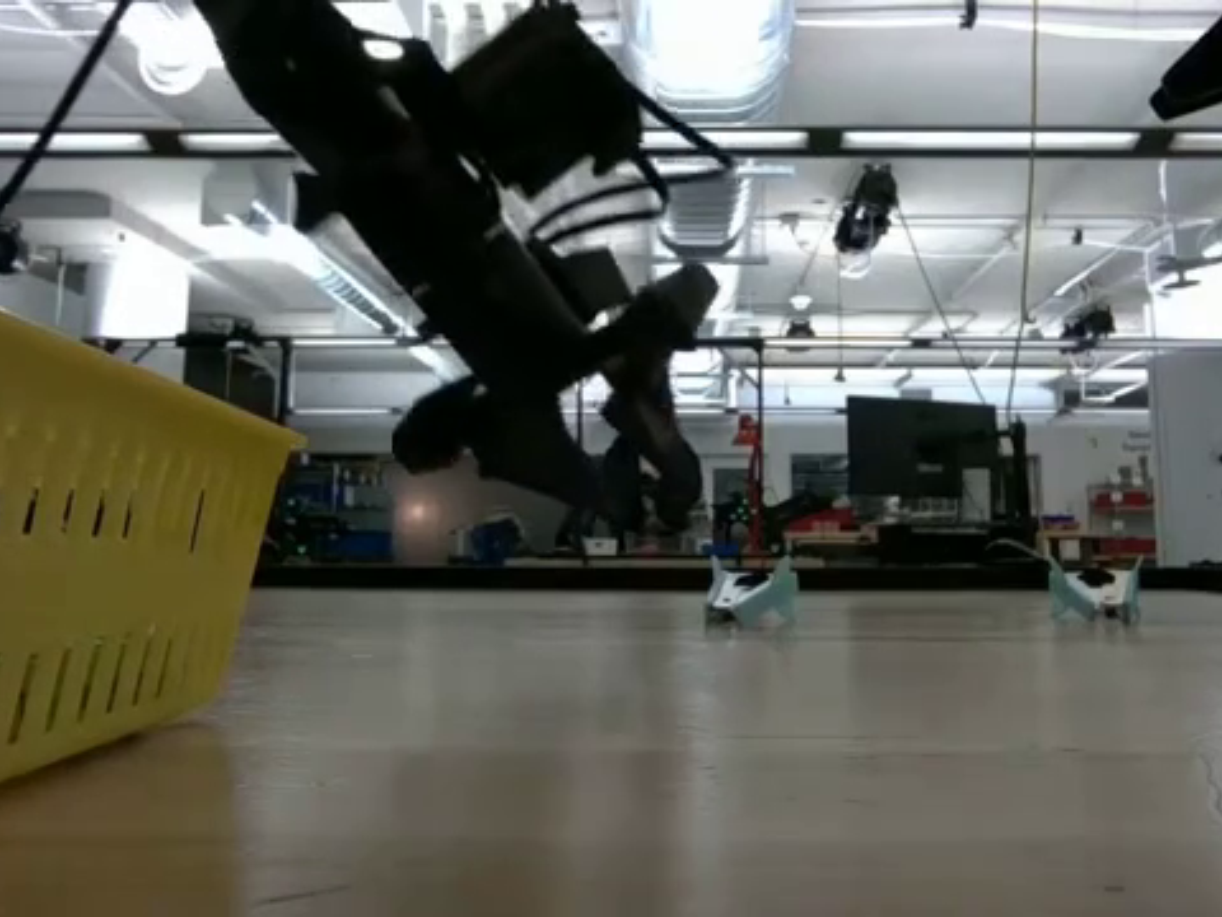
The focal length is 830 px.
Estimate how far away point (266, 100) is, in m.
0.35
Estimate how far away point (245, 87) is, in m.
0.35
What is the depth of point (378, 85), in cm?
38.9
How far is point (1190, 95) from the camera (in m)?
0.28
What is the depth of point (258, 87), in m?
0.35
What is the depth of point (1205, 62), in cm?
27.1
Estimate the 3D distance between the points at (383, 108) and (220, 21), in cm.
7.2
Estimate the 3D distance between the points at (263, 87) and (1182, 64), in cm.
35.0
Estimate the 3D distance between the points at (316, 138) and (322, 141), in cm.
0.3
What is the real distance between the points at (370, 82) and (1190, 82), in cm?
33.1
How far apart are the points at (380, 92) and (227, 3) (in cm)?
6.7
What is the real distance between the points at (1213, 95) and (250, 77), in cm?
38.2
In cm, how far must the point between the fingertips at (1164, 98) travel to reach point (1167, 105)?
2.0
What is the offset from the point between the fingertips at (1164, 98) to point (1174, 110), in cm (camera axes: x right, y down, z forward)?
1.3, -0.2, 1.6
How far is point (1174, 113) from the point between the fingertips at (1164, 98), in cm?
2.1
